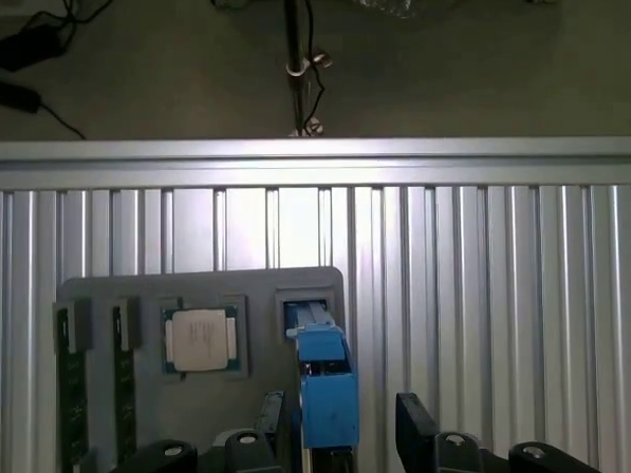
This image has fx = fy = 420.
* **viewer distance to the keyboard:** Can't see any keyboard.
* **point [431, 271] depth from viewpoint:** 312 mm.
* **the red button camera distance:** Red button not visible.
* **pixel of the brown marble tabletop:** No brown marble tabletop visible.
* **square processor chip pixel:** [200, 341]
